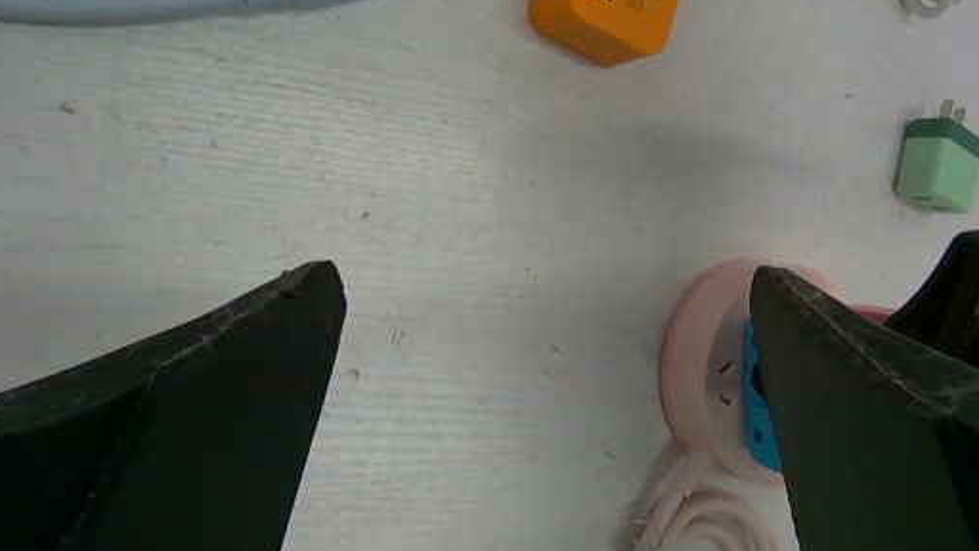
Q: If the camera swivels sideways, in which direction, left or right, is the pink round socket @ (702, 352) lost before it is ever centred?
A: left
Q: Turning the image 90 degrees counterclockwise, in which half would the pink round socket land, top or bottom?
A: top
